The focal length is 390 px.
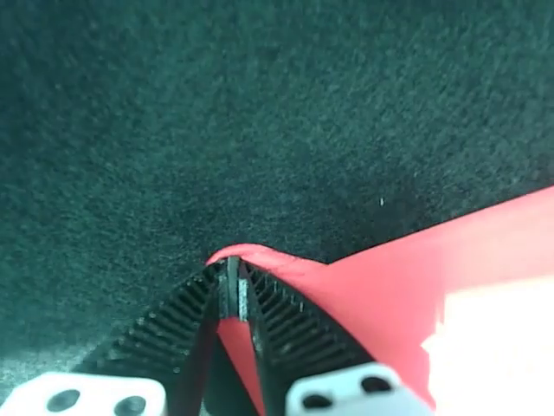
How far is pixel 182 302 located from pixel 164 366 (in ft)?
0.07

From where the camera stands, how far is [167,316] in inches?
3.93

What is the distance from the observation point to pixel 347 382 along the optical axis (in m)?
0.08

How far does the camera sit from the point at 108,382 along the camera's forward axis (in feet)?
0.24

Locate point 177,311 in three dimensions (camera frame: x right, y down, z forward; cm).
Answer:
(-2.3, 2.8, 10.1)

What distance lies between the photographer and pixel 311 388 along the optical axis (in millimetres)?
75

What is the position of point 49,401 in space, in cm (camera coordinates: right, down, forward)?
(-3.9, 3.6, 7.0)

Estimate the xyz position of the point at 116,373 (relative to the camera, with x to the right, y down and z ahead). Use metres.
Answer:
(-0.031, 0.036, 0.082)

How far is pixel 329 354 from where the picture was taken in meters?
0.09

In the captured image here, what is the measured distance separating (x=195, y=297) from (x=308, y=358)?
3.8cm

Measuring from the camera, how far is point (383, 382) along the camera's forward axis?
0.08m

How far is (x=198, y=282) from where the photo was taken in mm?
117

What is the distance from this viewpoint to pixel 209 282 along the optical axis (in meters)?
0.12

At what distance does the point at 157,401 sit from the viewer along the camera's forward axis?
70 millimetres

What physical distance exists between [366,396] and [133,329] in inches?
2.15
